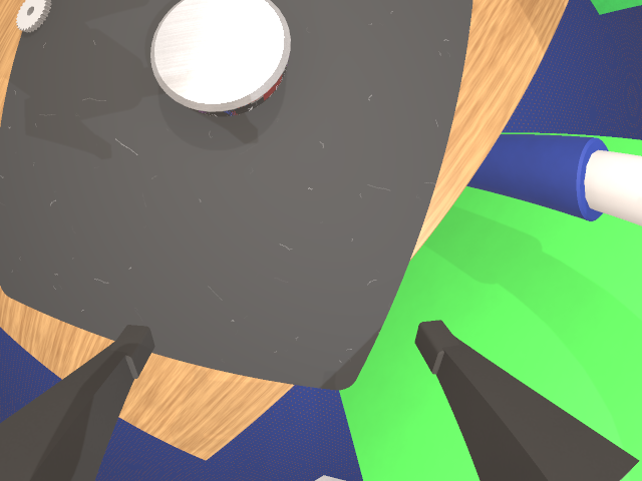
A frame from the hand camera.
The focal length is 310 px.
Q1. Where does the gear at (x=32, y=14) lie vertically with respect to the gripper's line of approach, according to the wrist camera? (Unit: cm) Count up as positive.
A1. +19.3

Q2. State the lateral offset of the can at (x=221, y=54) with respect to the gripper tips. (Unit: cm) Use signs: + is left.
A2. +3.5

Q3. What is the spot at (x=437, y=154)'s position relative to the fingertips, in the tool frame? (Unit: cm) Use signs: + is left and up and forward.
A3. -11.7, +5.4, +13.9

